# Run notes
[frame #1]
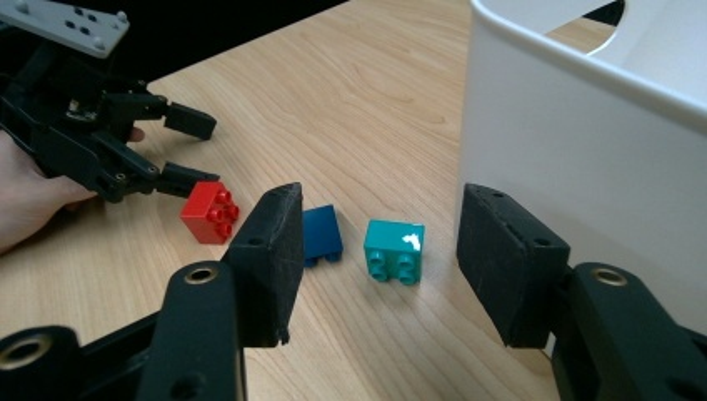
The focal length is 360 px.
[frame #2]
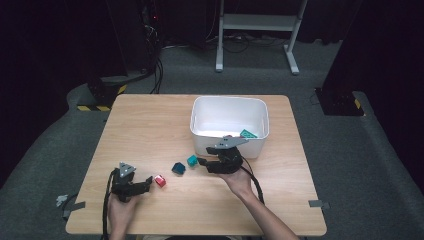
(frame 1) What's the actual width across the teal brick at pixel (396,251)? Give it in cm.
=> 3.0 centimeters
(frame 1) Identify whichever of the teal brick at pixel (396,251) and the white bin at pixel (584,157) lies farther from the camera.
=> the teal brick
